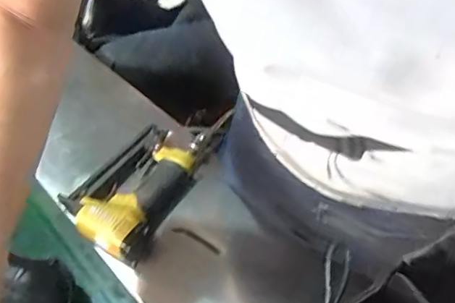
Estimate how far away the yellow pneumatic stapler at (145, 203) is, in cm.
67.5
